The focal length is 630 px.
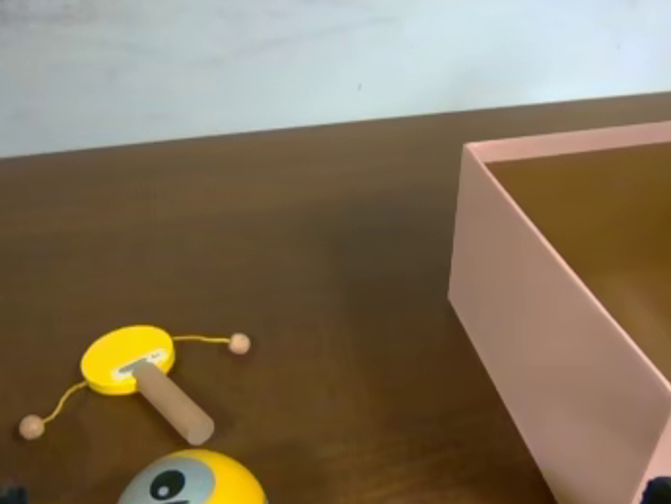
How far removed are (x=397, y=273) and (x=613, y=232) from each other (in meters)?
0.135

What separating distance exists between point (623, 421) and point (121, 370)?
0.242 metres

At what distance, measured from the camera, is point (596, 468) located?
0.231 m

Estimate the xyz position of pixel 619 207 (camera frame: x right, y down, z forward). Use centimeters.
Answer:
(16.8, -2.6, 37.2)

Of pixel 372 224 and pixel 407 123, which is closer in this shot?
pixel 372 224

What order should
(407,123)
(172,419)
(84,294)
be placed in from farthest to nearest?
(407,123), (84,294), (172,419)

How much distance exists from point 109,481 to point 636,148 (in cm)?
32.4

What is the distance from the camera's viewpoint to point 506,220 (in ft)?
0.953

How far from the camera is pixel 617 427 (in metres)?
0.213

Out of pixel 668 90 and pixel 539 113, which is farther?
pixel 668 90

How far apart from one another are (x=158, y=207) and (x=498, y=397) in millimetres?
305

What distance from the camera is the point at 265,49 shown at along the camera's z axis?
0.579 metres

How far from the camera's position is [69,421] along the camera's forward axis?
0.317 meters

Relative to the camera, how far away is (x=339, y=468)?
0.943ft

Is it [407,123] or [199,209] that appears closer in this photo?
[199,209]

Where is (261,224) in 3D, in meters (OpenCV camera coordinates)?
(-0.055, -0.020, 0.471)

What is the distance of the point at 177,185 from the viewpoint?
0.525 m

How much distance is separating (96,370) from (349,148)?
12.70 inches

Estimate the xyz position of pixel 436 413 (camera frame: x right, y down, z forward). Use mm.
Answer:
(51, 82, 314)

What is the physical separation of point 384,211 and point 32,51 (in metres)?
0.329

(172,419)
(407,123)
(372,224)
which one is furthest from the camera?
(407,123)

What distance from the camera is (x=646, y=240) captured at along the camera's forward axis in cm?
39.1

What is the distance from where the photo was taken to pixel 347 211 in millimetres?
484
